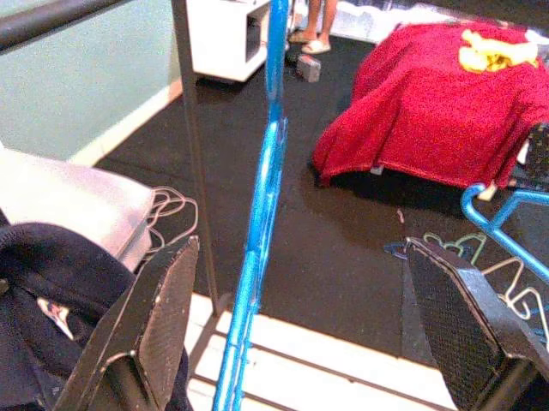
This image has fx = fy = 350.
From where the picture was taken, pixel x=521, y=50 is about 1218mm away.
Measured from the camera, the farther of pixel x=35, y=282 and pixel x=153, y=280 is pixel x=35, y=282.
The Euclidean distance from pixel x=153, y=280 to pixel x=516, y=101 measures 1372mm.
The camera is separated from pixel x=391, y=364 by 943mm.
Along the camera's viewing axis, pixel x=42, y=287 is 229mm out.
